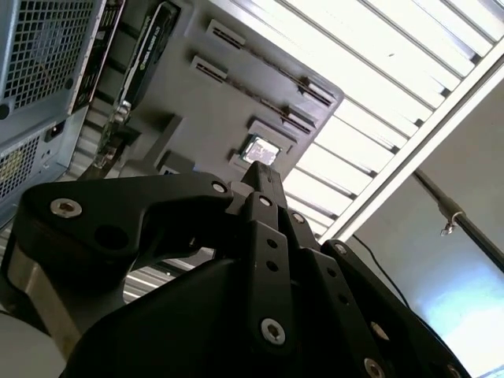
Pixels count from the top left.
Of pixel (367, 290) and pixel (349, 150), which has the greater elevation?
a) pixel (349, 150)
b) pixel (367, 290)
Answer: b)
